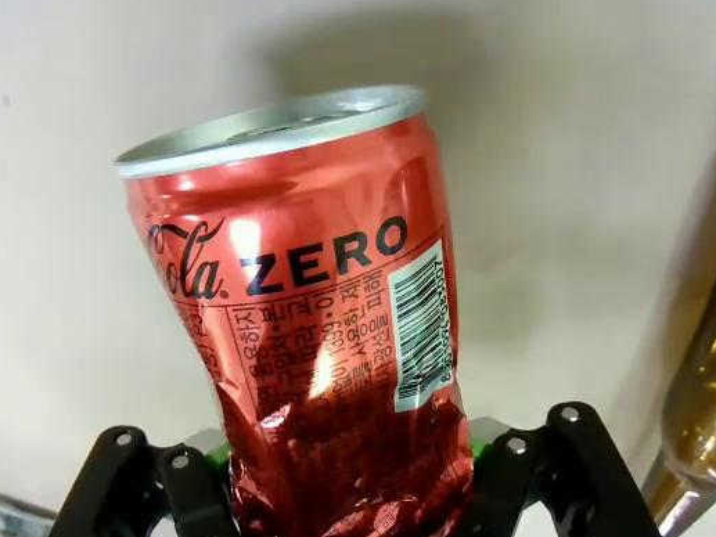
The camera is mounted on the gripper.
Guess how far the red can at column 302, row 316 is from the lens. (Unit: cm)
I'd estimate 8.0 centimetres.
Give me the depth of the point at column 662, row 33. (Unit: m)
That's 0.105 metres.
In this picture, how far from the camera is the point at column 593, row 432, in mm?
About 103 millimetres.
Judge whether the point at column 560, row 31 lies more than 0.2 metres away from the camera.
no
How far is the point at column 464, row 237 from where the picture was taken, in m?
About 0.141 metres.
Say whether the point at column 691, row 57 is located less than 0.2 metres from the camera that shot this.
yes
